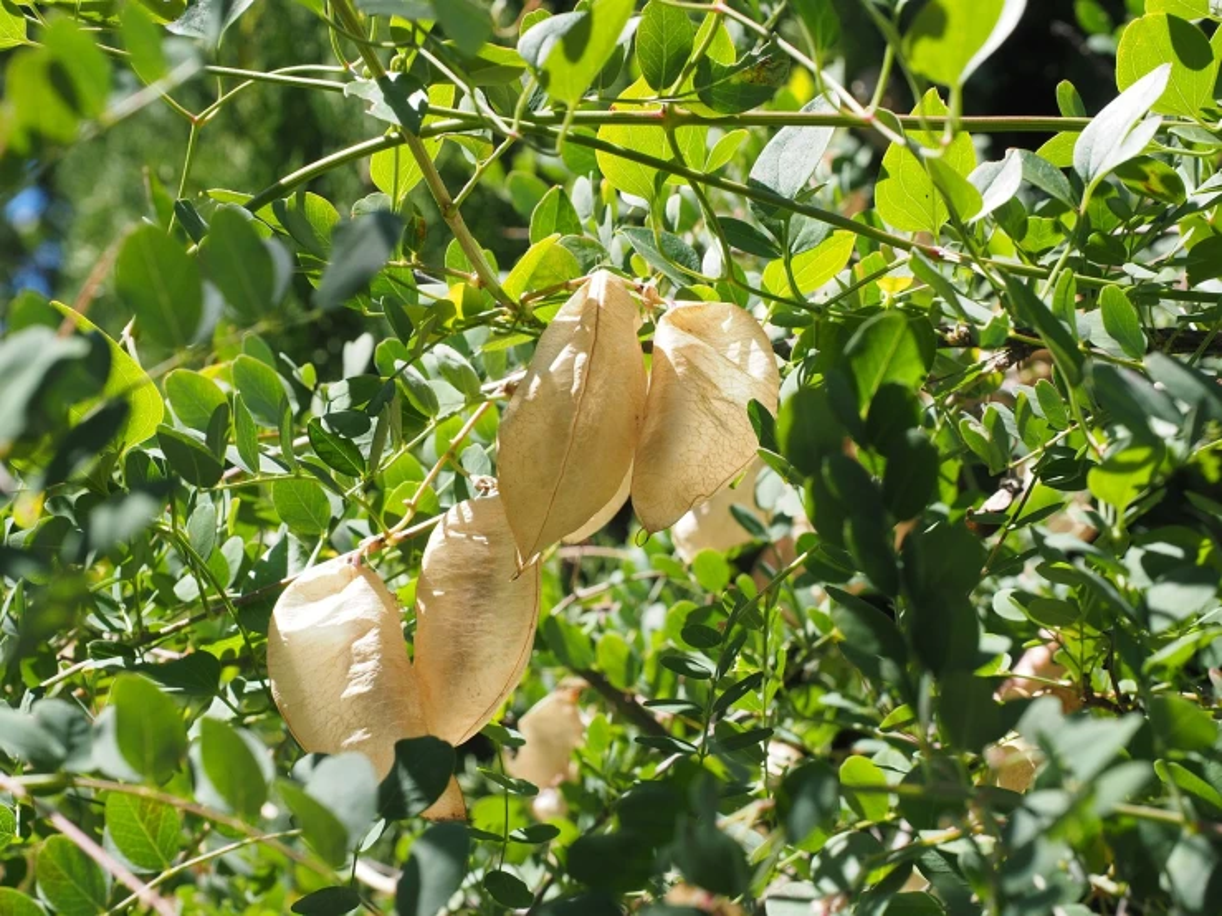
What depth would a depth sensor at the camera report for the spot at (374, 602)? 14.6 in
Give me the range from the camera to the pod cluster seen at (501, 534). 14.8 in
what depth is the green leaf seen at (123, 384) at 13.5 in
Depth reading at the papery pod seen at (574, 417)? 14.0 in
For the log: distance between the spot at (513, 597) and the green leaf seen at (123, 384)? 3.5 in
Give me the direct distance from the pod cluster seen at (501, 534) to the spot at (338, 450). 1.8 in
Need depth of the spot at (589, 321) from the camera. 14.1 in
